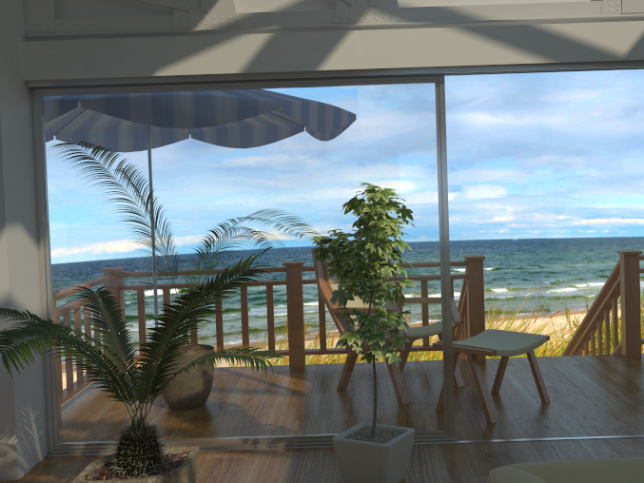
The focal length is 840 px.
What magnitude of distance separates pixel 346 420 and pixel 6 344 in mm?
2084

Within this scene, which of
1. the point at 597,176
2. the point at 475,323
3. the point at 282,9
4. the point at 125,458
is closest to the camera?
the point at 125,458

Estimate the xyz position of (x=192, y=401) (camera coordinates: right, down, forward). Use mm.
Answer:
(-698, 867, 4634)

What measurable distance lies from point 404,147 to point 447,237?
1.74 feet

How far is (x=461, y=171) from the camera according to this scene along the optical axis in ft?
36.0

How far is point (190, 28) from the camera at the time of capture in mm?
4427

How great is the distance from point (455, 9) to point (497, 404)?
8.01 feet

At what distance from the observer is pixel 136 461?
11.7 ft

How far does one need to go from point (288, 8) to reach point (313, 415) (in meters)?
2.19

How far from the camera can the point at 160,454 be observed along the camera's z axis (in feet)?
12.0

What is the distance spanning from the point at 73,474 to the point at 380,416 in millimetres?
1592

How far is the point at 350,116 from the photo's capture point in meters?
4.49

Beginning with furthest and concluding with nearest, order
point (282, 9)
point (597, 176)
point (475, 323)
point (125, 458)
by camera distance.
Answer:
1. point (597, 176)
2. point (475, 323)
3. point (282, 9)
4. point (125, 458)

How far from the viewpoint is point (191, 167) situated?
4551 millimetres

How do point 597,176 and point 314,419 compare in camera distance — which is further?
point 597,176

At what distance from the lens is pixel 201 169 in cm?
455

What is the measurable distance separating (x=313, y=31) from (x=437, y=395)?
2044 mm

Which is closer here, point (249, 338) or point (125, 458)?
point (125, 458)

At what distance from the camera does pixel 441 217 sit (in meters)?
4.50

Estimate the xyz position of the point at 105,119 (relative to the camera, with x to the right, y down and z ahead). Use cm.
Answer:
(-116, -65, 455)

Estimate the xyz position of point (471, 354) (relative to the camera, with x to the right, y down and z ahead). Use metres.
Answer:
(0.88, 0.66, 4.93)

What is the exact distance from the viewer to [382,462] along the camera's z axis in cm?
380

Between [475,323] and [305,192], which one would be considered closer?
[305,192]
